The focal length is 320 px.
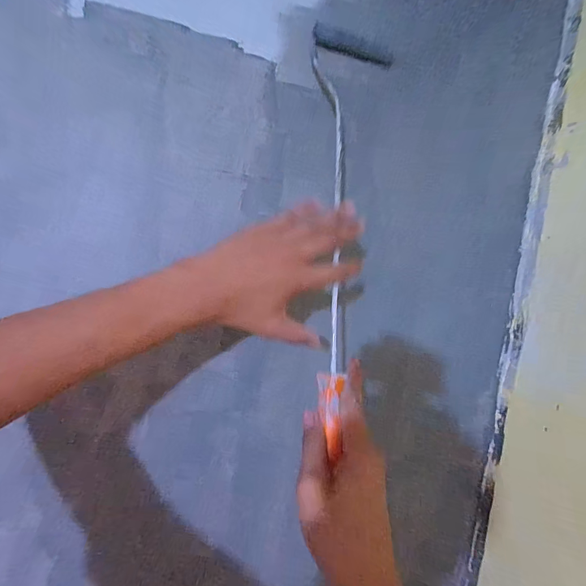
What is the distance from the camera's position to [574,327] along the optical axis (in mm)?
475

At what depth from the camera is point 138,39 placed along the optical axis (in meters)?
0.362

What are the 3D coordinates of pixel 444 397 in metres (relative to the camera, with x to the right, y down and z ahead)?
(0.275, 0.191, 0.576)

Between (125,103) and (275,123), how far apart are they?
6.96 inches

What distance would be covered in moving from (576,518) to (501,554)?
17.9cm

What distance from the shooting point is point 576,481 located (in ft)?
1.455

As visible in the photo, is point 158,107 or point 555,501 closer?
point 158,107

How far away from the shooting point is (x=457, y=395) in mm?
576

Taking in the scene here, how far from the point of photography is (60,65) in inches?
13.67

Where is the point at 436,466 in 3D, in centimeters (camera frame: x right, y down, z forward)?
(26.2, 31.7, 57.7)

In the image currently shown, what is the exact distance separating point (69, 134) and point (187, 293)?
257 millimetres

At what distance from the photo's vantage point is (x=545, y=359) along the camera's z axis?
0.513 m

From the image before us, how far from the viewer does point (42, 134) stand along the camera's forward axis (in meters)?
0.352

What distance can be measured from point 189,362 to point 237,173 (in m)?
0.256

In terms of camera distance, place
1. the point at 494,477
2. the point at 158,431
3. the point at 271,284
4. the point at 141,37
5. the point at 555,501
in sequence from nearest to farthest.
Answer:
the point at 271,284, the point at 141,37, the point at 158,431, the point at 555,501, the point at 494,477

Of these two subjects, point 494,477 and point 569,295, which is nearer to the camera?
point 569,295

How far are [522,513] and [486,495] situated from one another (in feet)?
0.203

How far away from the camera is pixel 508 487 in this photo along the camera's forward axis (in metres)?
0.547

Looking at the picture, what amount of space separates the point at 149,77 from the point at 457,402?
2.234ft

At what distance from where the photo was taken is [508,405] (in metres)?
0.559

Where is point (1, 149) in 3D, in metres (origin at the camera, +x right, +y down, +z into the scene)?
(-0.315, -0.156, 0.343)

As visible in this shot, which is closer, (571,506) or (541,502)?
(571,506)

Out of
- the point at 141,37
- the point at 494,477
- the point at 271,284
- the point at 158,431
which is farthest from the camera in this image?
the point at 494,477
